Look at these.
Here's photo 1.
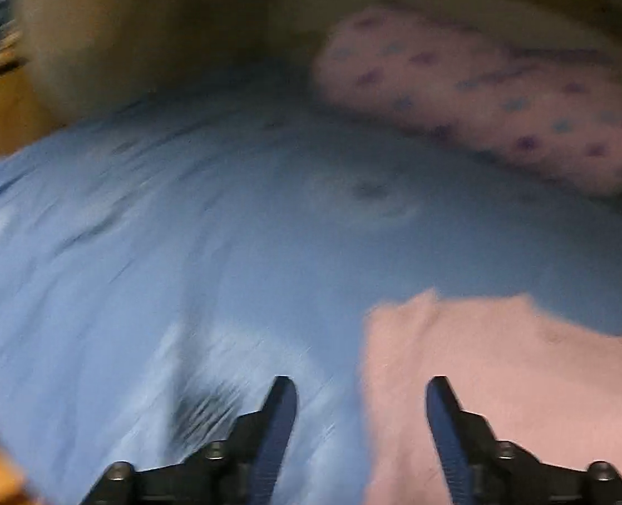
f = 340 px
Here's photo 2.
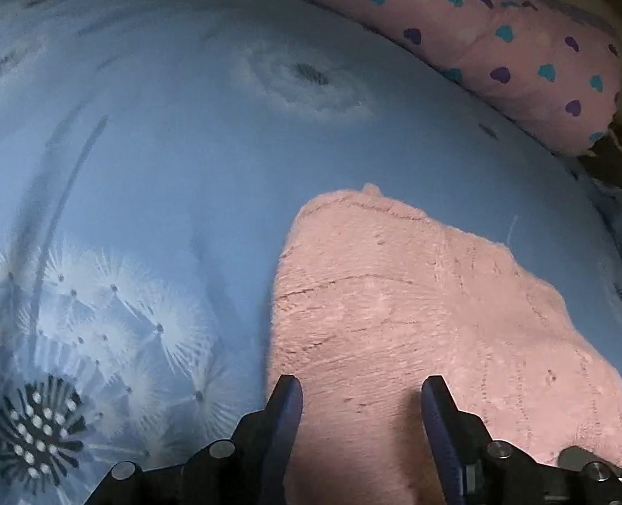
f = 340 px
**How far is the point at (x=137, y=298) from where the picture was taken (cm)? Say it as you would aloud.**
fourteen centimetres

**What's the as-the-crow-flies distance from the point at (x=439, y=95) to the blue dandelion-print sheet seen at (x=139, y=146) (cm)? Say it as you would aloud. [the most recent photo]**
fifty-one centimetres

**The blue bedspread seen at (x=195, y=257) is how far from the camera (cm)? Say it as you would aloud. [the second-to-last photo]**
thirty-four centimetres

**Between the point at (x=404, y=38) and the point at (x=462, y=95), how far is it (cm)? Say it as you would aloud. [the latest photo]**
eighteen centimetres

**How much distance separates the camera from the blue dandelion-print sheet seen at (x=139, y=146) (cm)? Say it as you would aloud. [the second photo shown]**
twenty centimetres

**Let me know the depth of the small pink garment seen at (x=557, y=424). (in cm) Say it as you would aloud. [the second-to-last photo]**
nineteen centimetres

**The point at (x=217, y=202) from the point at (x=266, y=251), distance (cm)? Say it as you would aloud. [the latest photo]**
four centimetres

